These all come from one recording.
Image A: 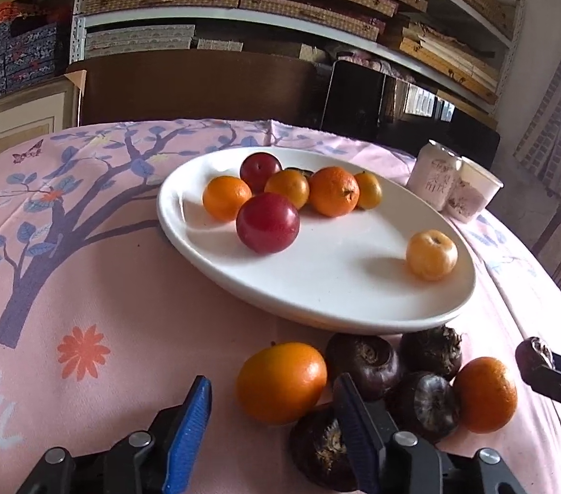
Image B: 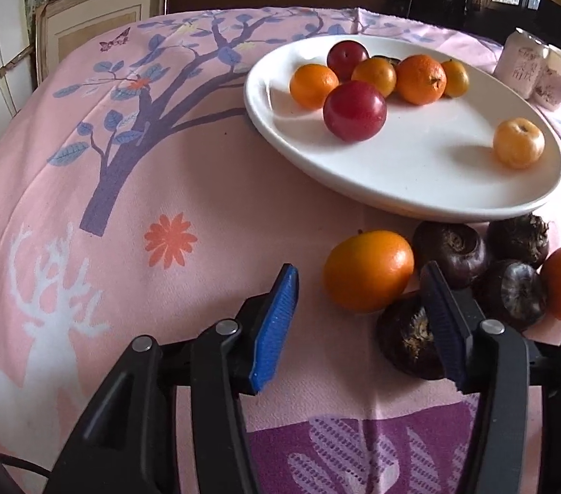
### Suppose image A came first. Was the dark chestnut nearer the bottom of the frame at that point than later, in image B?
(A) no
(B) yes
(B)

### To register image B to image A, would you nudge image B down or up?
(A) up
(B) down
(B)

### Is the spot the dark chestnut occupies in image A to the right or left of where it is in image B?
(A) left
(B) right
(A)

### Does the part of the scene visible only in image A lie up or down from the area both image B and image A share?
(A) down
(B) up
(B)

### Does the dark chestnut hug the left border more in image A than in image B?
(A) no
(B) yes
(B)

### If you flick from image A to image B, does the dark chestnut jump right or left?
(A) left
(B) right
(B)

